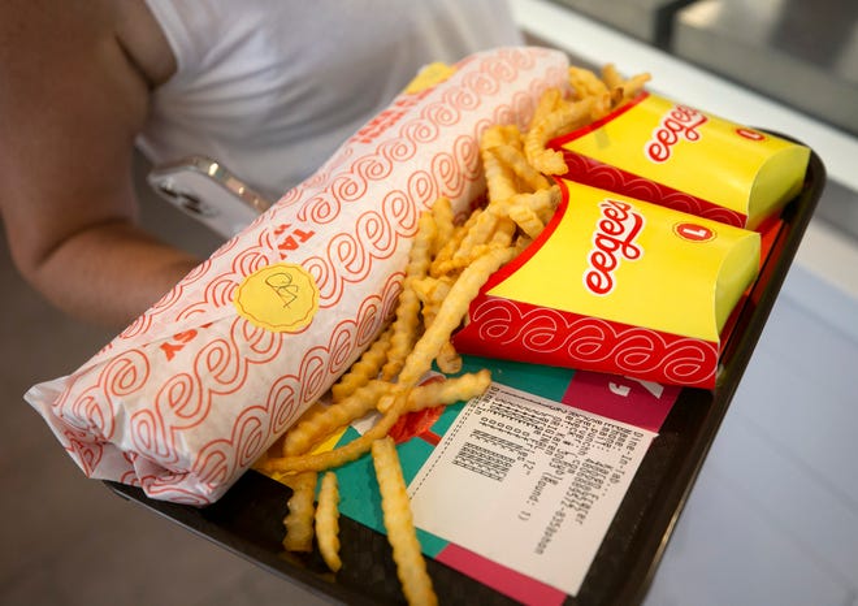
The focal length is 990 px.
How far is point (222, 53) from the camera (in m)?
0.601
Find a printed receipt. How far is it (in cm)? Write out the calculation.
Position in the image: (528, 483)
Opposite edges: (408, 490), (632, 475)
Size in the image = √((632 - 408)² + (490 - 475)²) = 225 px
Real size ≈ 9.9 cm
Depth = focal length · real size / size in the image = 990 · 9.9 / 225 = 43.6 cm
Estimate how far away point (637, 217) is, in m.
0.478
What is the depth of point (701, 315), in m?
0.445
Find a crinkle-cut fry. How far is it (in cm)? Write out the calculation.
Position in the image: (410, 298)
Opposite edges: (389, 380), (429, 212)
Size in the image = √((429 - 389)² + (380 - 212)²) = 173 px
Real size ≈ 8.4 cm
Depth = focal length · real size / size in the image = 990 · 8.4 / 173 = 48.1 cm
